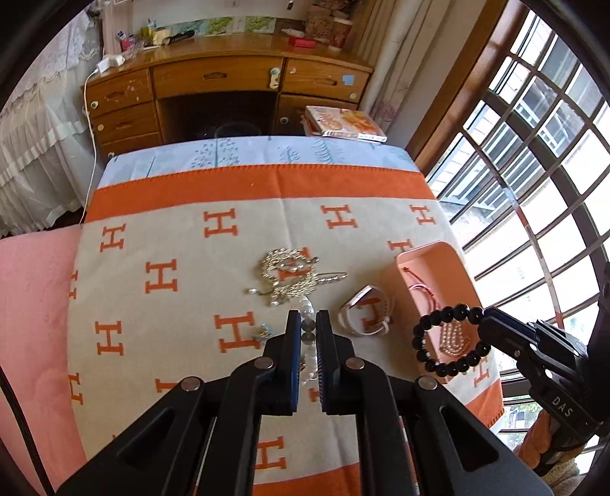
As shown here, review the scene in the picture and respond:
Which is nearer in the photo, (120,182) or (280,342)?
(280,342)

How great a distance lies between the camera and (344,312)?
0.899 ft

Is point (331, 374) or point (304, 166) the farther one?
point (304, 166)

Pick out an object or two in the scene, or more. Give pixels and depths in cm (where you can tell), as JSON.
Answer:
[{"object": "pink watch", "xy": [368, 311], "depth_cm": 29.1}, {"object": "black bead bracelet", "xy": [450, 339]}]

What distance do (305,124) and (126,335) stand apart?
0.786 metres

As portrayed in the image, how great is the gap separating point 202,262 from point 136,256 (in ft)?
0.332

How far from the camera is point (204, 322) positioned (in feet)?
0.808

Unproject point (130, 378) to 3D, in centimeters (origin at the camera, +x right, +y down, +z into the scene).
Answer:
(-20.4, 14.1, 19.4)

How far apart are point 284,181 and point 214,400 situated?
13.49 inches

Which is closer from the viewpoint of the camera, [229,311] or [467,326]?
[229,311]

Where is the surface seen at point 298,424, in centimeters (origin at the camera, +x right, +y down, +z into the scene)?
(-0.6, 18.3, 21.4)

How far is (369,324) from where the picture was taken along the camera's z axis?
283mm

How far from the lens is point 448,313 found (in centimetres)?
16.8

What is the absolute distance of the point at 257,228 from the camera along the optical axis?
31.5cm

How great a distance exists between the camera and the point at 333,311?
28.2 cm

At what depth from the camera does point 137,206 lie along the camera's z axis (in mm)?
292

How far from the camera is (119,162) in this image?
0.325 meters

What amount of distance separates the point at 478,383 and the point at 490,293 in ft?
2.929
